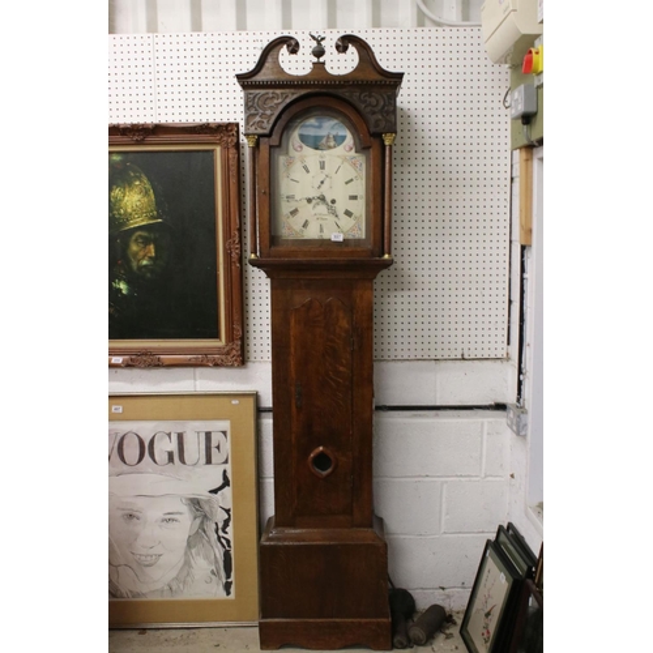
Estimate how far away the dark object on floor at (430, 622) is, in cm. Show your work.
Endpoints: (444, 607), (410, 642)
Physical span ≈ 16.1 cm
Span in pixels = √((444 - 410)² + (642 - 607)²) = 49 px
Focal length ≈ 670 px
Distance = focal length × physical span / span in pixels = 670 × 16.1 / 49 = 220.1 cm
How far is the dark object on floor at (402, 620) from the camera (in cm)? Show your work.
Endpoints: (400, 587), (406, 648)
Physical span ≈ 20.5 cm
Span in pixels = √((406 - 400)² + (648 - 587)²) = 61 px
Distance = focal length × physical span / span in pixels = 670 × 20.5 / 61 = 225.2 cm
